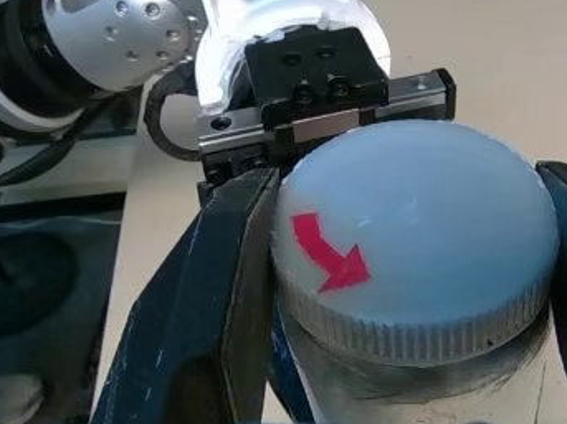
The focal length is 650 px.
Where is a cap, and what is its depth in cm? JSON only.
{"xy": [415, 248], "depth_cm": 10.9}
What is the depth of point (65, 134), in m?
0.355
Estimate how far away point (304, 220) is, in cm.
11.4
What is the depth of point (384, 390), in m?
0.111
